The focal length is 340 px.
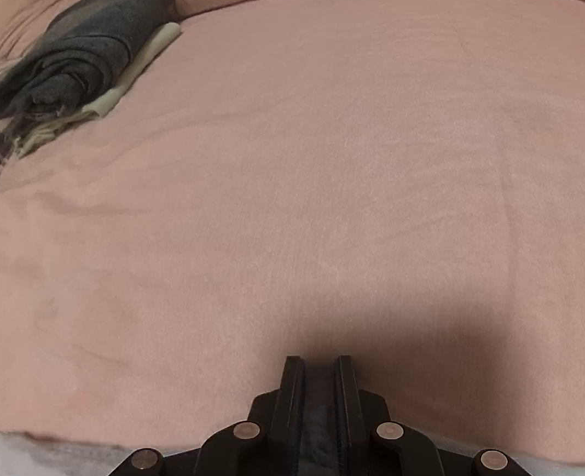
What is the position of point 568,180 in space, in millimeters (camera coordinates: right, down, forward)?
(132, -33, 122)

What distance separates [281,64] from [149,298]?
0.193 metres

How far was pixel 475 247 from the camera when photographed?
12.0 cm

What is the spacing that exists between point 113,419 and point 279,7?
0.415 m

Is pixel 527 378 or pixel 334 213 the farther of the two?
pixel 334 213

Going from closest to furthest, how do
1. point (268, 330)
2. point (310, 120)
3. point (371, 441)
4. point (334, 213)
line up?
point (371, 441), point (268, 330), point (334, 213), point (310, 120)

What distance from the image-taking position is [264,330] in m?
0.129

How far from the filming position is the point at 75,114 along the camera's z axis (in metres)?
0.310

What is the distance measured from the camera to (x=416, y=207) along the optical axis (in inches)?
5.43

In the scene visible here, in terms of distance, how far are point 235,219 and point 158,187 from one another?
0.231 feet

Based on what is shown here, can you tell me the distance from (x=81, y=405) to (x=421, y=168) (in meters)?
0.210

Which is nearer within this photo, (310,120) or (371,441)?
(371,441)

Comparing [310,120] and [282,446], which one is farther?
[310,120]

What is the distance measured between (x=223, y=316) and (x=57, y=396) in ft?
0.396

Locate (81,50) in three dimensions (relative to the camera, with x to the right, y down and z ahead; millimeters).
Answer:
(-229, -208, 269)

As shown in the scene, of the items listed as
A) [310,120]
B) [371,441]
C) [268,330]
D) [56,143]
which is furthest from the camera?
[56,143]

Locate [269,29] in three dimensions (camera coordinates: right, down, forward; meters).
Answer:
(-0.028, -0.209, 0.292)

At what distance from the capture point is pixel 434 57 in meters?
0.197

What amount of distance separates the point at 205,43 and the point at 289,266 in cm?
31.1

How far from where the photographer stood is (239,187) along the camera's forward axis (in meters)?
0.175

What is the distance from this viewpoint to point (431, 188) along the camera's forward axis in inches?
5.55

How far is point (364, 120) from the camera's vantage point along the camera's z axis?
17.6cm

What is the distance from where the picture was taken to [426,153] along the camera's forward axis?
15.2cm
